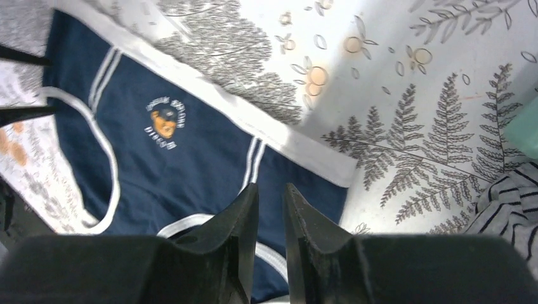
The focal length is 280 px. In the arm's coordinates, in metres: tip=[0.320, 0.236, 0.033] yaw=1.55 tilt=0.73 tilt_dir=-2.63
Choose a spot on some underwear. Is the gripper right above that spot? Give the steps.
Underwear: pixel (169, 142)
Spot straight below the gripper: (289, 172)
Error right in the picture ≈ -0.097 m
Error up in the picture ≈ 0.011 m
Picture right, in the arm's axes = (cos(yaw), sin(yaw)) = (cos(1.55), sin(1.55)) = (0.021, 1.000)
Picture up, in the arm's axes = (-sin(yaw), cos(yaw)) = (-1.000, 0.021)
Move = error right * picture right + error up * picture up = -0.097 * (0.021, 1.000) + 0.011 * (-1.000, 0.021) = (-0.013, -0.097) m
Target = tip + move = (0.320, 0.236) + (-0.013, -0.097) = (0.307, 0.139) m
Length of the move = sqrt((-0.013)^2 + (-0.097)^2) = 0.098 m
Lined up (within 0.02 m)? 0.098 >= 0.02, so no
